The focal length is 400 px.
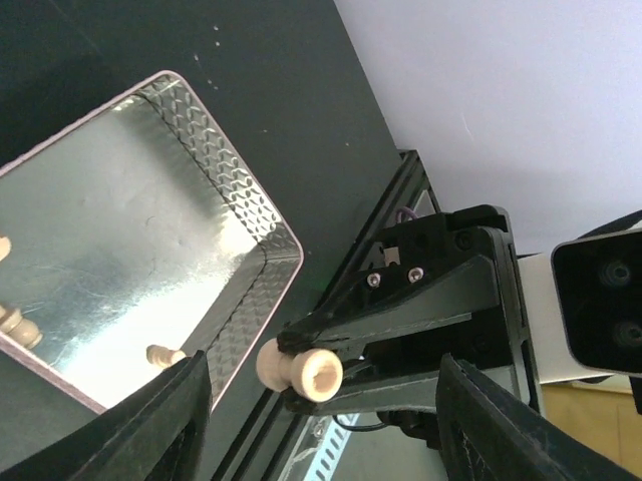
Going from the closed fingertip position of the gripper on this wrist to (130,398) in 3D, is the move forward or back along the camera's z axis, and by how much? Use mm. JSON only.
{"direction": "back", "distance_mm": 27}

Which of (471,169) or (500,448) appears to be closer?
(500,448)

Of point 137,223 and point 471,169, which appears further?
point 471,169

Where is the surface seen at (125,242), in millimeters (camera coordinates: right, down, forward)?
(-129, -1, 257)

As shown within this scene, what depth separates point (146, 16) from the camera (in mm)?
284

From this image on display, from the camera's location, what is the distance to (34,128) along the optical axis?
0.734 feet

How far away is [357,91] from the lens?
507mm

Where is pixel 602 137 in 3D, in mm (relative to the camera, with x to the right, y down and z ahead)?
(359, -136, 499)

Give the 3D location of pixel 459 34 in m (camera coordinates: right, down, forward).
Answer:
(0.174, -0.265, 0.494)

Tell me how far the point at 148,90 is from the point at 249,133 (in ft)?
0.341

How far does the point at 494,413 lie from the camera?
64 mm

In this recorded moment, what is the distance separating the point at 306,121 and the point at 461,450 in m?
0.383

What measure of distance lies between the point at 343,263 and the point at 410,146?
277 mm

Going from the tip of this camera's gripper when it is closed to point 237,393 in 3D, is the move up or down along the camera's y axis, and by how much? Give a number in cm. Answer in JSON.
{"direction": "down", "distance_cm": 8.9}

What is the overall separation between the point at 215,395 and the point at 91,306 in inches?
3.74

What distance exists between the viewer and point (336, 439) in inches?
16.09

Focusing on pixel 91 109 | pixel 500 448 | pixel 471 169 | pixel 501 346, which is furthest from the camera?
pixel 471 169

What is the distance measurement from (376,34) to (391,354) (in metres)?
0.496

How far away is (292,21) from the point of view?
415mm

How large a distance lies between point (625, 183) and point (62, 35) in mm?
636

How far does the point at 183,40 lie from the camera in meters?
0.306

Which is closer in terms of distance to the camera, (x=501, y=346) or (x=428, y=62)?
(x=501, y=346)

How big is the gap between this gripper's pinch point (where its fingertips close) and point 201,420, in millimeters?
30

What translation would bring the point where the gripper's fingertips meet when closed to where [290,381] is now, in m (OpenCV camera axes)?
(-0.010, 0.007, 0.019)

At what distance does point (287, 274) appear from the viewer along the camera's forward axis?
319 millimetres

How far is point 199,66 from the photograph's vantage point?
0.317m

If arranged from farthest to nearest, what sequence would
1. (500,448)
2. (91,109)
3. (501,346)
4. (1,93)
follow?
1. (91,109)
2. (1,93)
3. (501,346)
4. (500,448)
